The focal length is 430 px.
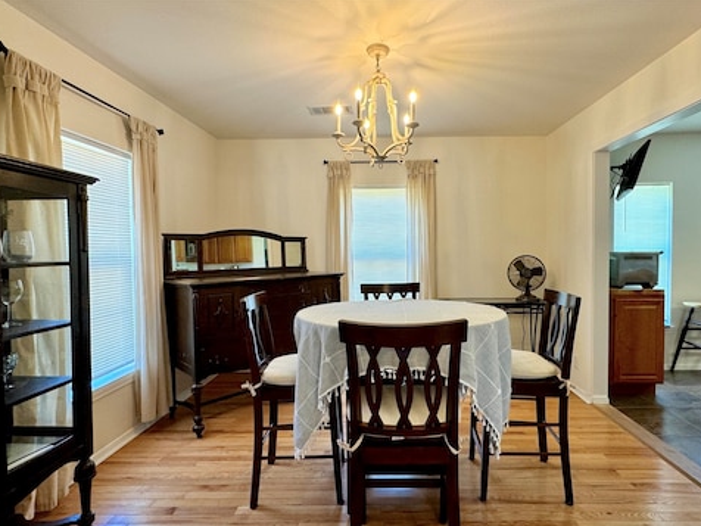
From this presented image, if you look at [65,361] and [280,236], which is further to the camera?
[280,236]

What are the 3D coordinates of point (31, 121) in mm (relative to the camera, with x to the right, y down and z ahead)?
(-1504, -672, 2148)

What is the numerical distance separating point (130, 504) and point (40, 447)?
714 mm

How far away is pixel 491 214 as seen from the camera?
4.45m

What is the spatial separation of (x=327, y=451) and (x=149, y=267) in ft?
5.78

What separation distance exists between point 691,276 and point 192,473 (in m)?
4.91

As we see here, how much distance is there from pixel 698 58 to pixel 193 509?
3.56 m

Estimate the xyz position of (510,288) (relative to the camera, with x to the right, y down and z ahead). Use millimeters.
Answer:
(1717, 267, 4446)

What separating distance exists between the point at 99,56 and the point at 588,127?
141 inches

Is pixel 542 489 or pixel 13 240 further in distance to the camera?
pixel 542 489

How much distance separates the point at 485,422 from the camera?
1844 millimetres

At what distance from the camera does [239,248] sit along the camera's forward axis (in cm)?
401

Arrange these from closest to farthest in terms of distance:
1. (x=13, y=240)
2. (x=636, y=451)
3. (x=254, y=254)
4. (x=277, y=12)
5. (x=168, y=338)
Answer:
(x=13, y=240) < (x=277, y=12) < (x=636, y=451) < (x=168, y=338) < (x=254, y=254)

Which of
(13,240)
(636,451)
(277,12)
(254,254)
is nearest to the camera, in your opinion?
(13,240)

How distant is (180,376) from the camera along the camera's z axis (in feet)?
12.2

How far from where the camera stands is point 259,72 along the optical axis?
2871mm

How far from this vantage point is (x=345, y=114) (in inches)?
145

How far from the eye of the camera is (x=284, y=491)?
233cm

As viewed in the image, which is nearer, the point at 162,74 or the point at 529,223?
the point at 162,74

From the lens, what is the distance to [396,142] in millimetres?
2514

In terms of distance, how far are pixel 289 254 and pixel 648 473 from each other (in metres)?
3.40

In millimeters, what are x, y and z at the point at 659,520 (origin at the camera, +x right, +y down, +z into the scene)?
(1458, 1216, 1908)

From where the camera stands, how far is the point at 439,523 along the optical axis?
198 centimetres
